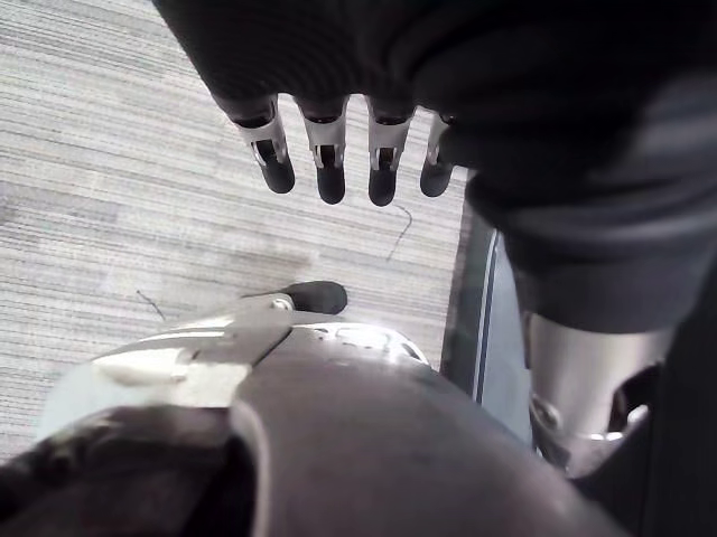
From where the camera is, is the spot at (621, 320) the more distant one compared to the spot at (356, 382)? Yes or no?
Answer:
No.
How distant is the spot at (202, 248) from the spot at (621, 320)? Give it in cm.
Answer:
58.3 cm.
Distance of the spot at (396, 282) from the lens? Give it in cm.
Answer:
61.2 cm.
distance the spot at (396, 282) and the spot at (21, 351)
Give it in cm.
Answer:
57.3 cm.
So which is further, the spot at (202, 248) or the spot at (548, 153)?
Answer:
The spot at (202, 248).
